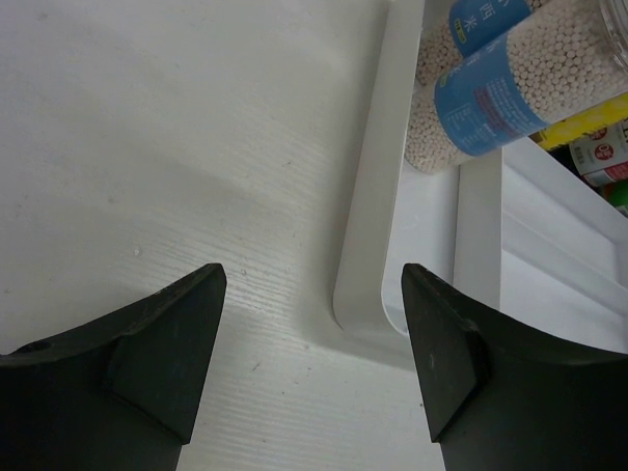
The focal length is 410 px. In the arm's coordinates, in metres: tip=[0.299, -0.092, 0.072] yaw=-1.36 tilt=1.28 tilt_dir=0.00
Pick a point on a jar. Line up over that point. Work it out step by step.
Jar: pixel (592, 46)
Spot straight below the gripper: (243, 296)
Error right in the image ≈ 0.103 m
Error up in the image ≈ 0.104 m
Image right, in the arm's axes = (cos(yaw), sin(yaw)) = (cos(-1.36), sin(-1.36)) = (0.209, -0.978)
Image up, in the arm's axes = (-sin(yaw), cos(yaw)) = (0.978, 0.209)
Move = error right × image right + error up × image up = 0.103 × (0.209, -0.978) + 0.104 × (0.978, 0.209) = (0.123, -0.079) m
New position = tip + move = (0.299, -0.092) + (0.123, -0.079) = (0.422, -0.171) m
Distance to move = √(0.123² + (-0.079)²) = 0.146 m
Lined up already (within 0.02 m)? 0.146 ≥ 0.02, so no
